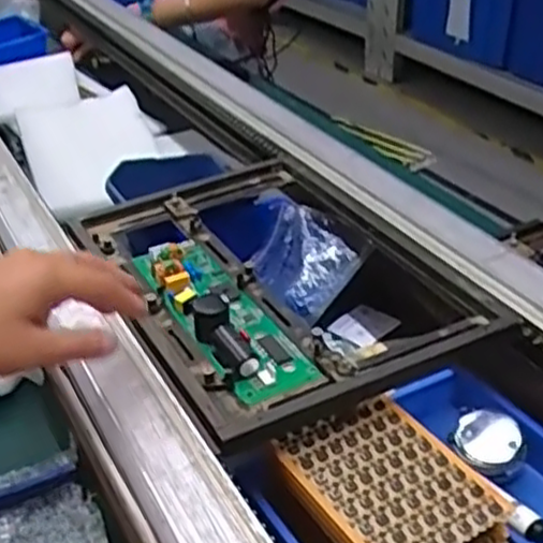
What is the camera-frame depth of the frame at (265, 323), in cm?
57.7
